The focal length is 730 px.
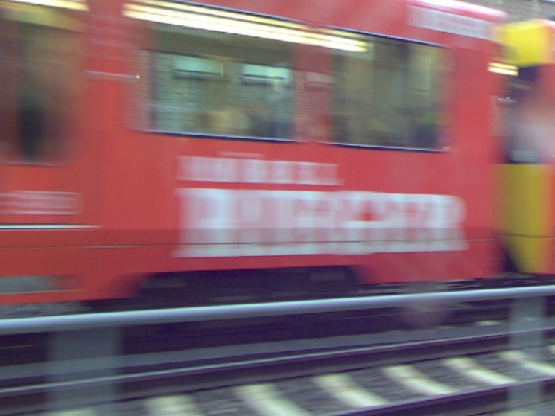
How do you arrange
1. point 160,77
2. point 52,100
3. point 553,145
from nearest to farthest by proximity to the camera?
1. point 52,100
2. point 160,77
3. point 553,145

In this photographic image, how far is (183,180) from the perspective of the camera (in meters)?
6.57

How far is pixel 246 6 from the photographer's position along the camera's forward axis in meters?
6.77

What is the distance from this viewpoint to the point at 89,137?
6.63 meters

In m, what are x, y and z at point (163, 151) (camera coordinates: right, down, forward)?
(-0.93, -0.46, 6.50)

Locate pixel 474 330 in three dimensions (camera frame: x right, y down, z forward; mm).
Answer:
(2128, 1279, 7724)

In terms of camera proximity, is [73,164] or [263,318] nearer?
[73,164]

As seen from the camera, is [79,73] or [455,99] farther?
[455,99]

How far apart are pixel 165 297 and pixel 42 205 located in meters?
1.36

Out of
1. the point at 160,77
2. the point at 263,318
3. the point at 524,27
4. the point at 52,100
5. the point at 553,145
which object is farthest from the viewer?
the point at 553,145

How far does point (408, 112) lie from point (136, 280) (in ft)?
15.6

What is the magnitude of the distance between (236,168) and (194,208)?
1.69ft

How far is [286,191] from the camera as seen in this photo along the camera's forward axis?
698 cm

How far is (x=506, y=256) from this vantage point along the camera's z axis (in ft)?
26.8

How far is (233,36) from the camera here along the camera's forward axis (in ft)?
29.7

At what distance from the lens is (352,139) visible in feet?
23.8

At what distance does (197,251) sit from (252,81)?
3.49 meters

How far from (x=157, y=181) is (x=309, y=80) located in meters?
1.69

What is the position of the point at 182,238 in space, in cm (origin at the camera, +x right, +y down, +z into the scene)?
(-79, 25, 659)

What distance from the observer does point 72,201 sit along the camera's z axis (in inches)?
245

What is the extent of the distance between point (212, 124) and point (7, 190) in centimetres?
167

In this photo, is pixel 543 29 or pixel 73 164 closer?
pixel 73 164

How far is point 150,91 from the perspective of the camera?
21.1ft
